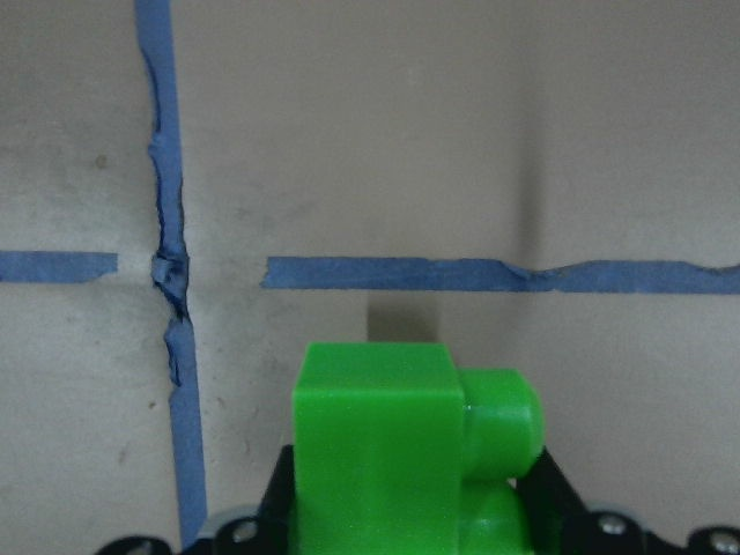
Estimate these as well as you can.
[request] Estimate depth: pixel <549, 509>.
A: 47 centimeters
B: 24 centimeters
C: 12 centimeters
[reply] C
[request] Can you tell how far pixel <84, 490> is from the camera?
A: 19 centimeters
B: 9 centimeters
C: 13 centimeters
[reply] A
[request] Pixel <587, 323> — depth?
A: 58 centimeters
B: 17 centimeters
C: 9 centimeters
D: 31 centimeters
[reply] B
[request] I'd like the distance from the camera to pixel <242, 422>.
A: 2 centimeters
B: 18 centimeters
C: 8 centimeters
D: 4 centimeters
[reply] B
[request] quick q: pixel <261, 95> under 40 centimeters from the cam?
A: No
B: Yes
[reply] B
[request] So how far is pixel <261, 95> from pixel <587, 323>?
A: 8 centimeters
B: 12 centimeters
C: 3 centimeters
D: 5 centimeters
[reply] B
